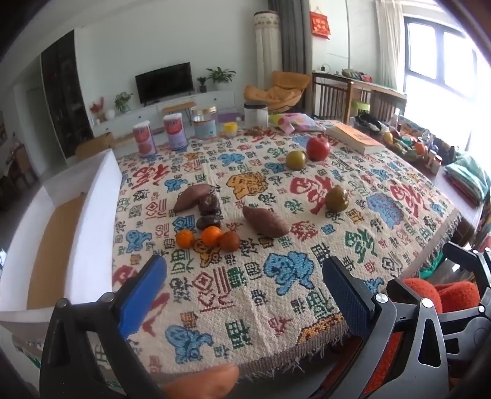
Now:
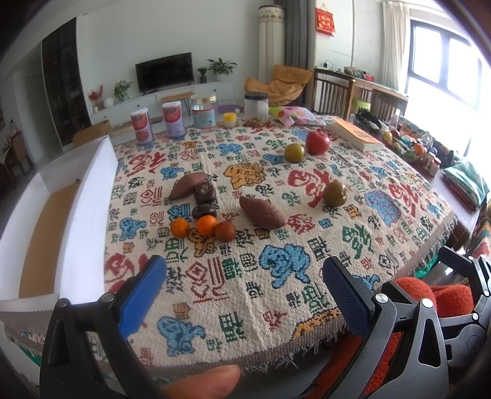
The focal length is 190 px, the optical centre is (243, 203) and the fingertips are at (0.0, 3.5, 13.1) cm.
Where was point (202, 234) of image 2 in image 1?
[207, 244]
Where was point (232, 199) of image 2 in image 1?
[236, 209]
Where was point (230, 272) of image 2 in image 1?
[235, 281]
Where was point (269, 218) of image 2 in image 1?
[273, 227]
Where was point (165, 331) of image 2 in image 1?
[173, 340]
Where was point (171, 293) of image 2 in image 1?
[178, 303]
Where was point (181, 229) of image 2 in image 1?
[186, 240]
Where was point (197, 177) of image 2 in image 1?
[200, 188]
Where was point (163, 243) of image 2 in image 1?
[169, 254]
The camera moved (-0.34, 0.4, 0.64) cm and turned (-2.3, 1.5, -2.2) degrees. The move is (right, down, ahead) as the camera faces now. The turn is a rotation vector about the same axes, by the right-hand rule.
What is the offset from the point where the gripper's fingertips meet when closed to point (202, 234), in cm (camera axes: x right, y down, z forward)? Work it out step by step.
Match in image 1: (207, 244)
Lens distortion: small
With the camera's turn undone = (207, 244) rotated by (2.3, -1.5, 2.2) degrees = (201, 235)
Disparity in x = 201 - 202 = -1 px, too small to triangulate
Estimated depth: about 28.5 cm
Right of the camera: about -6.3 cm
Down from the camera: about 4.7 cm
From the fingertips = (right, down, depth) - fingertips = (-6.3, 4.7, 28.5) - (0.0, 3.5, 13.1) = (-6.3, 1.2, 15.4) cm
If I closed now, would that point be between the fingertips? no
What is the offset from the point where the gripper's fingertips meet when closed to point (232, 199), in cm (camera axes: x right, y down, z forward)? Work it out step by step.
Match in image 1: (236, 209)
Lens distortion: small
With the camera's turn undone = (236, 209) rotated by (2.3, -1.5, 2.2) degrees = (231, 201)
Disparity in y = 201 - 199 = 2 px, too small to triangulate
Estimated depth: about 36.3 cm
Right of the camera = (x - centre x) * depth / focal length = (232 - 243) * 36.3 / 190 = -2.1 cm
Down from the camera = (y - centre y) * depth / focal length = (199 - 203) * 36.3 / 190 = -0.8 cm
From the fingertips = (right, down, depth) - fingertips = (-2.1, -0.8, 36.3) - (0.0, 3.5, 13.1) = (-2.1, -4.3, 23.2) cm
If I closed now, would that point be between the fingertips? no
